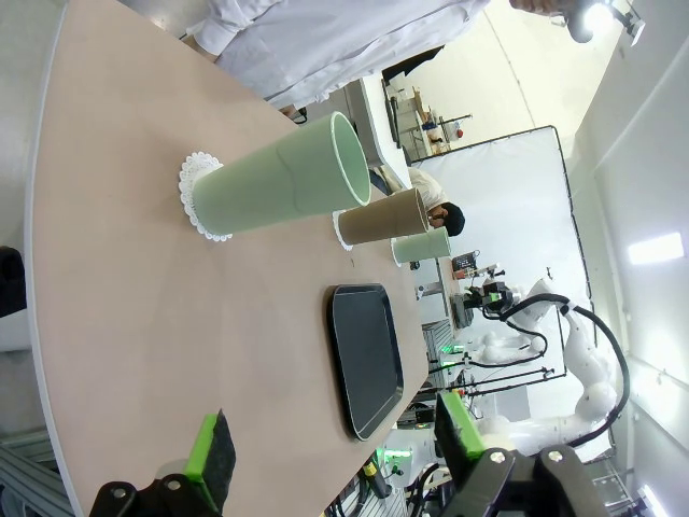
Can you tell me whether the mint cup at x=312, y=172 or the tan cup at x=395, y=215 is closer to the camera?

mint cup

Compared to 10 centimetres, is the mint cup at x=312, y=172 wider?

No.

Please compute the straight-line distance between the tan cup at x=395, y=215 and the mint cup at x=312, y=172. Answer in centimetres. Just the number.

39.8

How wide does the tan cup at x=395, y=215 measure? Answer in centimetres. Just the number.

6.9

